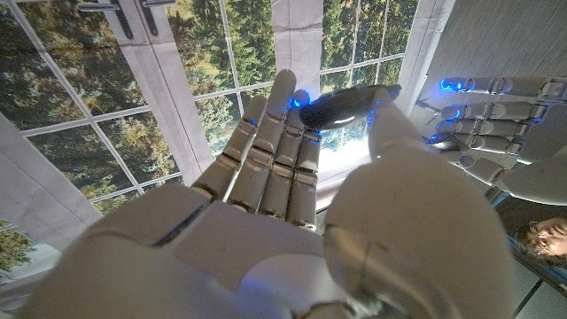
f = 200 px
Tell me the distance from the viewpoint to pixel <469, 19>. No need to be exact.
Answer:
134 centimetres
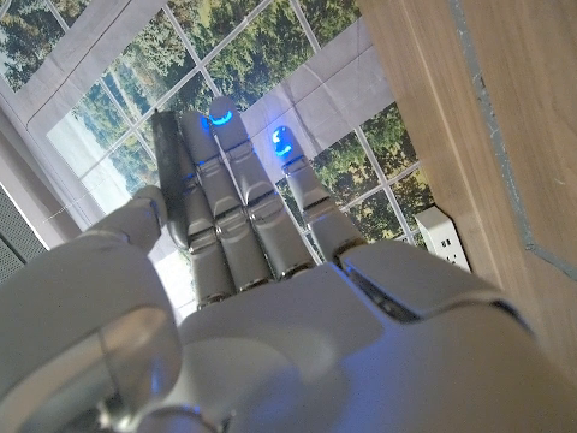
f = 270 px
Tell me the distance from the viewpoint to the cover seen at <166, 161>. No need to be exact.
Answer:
12 centimetres
